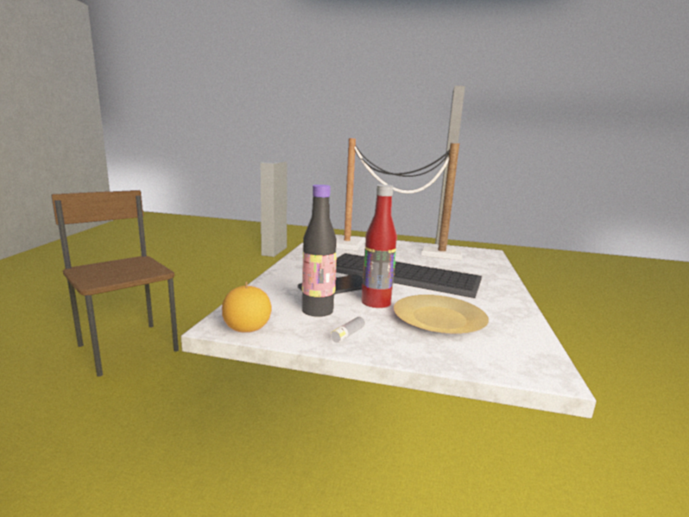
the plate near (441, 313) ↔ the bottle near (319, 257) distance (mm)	257
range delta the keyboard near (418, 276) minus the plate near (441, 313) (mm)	159
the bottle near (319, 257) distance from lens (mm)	689
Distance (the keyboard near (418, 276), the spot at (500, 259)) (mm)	363
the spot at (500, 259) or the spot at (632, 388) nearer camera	spot at (500, 259)
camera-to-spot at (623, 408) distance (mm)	1937
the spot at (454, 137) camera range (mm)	2326
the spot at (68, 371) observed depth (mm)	2016
